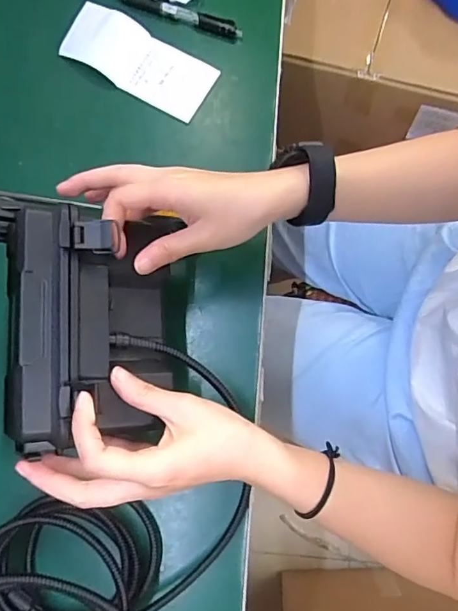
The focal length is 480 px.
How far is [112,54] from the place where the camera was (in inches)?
19.70

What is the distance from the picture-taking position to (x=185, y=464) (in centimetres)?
31.2

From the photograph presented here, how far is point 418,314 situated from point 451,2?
0.47 meters

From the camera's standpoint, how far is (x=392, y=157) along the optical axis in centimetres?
40.0

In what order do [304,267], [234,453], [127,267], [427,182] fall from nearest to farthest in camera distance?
[234,453]
[127,267]
[427,182]
[304,267]

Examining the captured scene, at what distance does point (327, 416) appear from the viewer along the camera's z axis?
0.58m

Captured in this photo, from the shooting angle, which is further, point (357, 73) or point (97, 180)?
point (357, 73)

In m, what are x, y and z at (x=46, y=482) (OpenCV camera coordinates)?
(-0.121, 0.117, 0.318)

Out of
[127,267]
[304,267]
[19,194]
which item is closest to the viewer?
[127,267]

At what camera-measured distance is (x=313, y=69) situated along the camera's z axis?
2.318ft

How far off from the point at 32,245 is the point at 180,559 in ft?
0.94

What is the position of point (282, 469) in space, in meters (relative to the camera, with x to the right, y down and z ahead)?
(0.038, 0.116, 0.335)

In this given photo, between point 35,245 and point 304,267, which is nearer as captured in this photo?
point 35,245

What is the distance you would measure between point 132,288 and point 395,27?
0.59 meters

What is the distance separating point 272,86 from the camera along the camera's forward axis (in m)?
0.50

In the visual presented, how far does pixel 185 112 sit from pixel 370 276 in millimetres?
307

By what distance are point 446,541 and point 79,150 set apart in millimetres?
484

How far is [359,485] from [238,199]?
25.3cm

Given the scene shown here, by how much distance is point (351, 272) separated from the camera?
0.64m

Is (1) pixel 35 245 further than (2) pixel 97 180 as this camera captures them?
No

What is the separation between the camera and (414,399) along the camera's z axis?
0.52 meters

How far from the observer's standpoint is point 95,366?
1.126 feet

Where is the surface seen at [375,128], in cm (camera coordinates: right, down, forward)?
(22.8, -27.3, 75.1)
